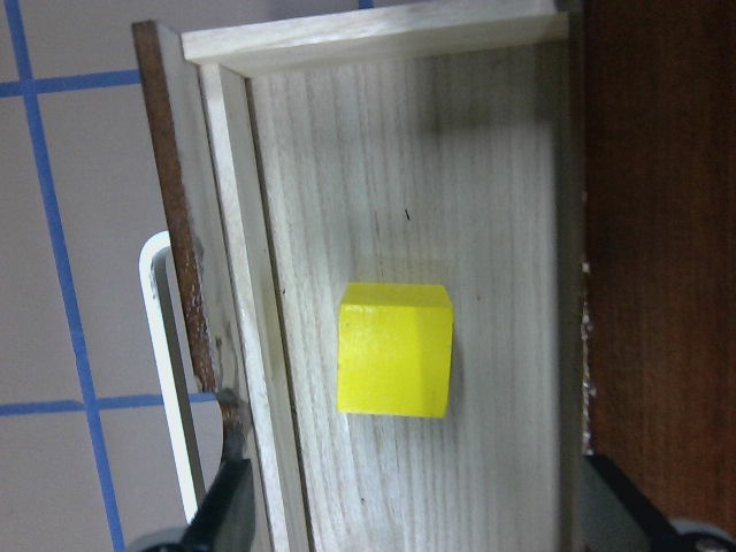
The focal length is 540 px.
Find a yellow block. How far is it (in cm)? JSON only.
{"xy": [395, 344], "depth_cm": 23.8}
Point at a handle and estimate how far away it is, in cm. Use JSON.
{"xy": [152, 263], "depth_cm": 24.1}
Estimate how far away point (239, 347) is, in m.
0.24
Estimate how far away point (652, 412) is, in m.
0.20
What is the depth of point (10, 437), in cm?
44.3
